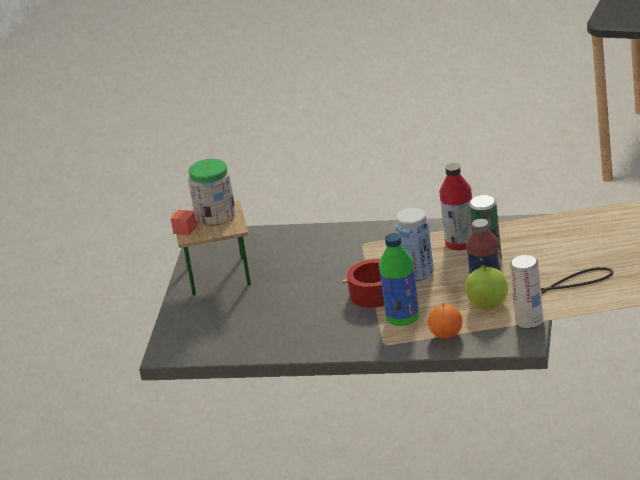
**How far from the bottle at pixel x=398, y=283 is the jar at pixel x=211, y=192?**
43 cm.

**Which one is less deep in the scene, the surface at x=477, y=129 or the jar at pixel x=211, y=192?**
The jar at pixel x=211, y=192.

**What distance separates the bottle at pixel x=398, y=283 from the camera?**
453 cm.

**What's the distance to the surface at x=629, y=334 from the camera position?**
581 cm.

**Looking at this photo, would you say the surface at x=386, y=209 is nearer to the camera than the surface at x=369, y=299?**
No.

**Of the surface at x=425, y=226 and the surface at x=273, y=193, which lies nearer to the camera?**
The surface at x=425, y=226.

